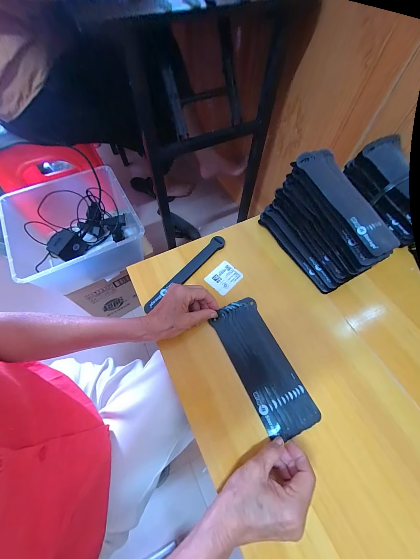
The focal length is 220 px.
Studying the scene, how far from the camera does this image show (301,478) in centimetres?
23.8

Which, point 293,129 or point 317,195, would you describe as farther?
point 293,129

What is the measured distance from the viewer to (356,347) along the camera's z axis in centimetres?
34.7

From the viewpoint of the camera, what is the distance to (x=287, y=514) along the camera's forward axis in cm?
21.5

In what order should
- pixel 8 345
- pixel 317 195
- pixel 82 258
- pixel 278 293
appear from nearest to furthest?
pixel 8 345 < pixel 317 195 < pixel 278 293 < pixel 82 258

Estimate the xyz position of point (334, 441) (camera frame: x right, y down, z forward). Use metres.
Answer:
(0.166, 0.217, 0.297)

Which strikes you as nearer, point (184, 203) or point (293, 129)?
point (293, 129)

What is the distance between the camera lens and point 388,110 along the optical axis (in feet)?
1.561

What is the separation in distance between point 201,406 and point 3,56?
85.7 centimetres

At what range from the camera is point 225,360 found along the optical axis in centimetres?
33.6

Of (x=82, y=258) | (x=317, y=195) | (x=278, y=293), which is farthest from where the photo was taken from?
(x=82, y=258)

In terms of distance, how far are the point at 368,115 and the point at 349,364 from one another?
0.553 metres

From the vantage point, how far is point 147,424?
1.085ft

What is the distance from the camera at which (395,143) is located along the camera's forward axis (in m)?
0.448

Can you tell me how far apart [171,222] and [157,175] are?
24.5cm

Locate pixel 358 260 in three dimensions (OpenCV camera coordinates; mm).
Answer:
(229, -30, 341)

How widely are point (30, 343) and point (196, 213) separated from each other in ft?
3.630

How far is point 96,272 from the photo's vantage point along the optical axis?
62.3 cm

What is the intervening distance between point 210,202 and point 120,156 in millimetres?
631

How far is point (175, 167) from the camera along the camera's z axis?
3.484 ft

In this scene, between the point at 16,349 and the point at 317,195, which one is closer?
the point at 16,349

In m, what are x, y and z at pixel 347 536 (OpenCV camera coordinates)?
(0.159, 0.298, 0.257)

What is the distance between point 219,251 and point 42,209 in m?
0.590
